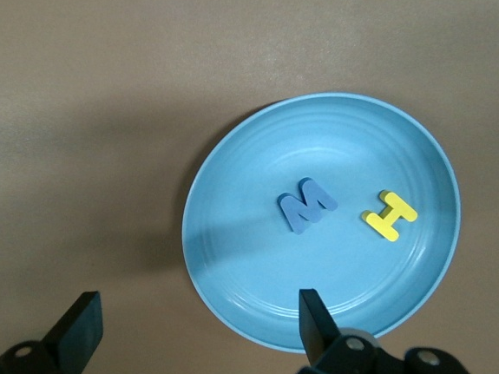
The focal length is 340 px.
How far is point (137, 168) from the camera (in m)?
0.25
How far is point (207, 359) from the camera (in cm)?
28.8
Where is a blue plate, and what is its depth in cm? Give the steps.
Pixel: (230, 171)
Endpoints: (183, 248), (458, 192)
Apparent size = √((458 - 183)² + (248 - 192)²) = 281 px
Real size ≈ 19.6 cm
Distance = focal length · real size / apparent size = 340 · 19.6 / 281 = 23.7 cm
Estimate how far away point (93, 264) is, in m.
0.27
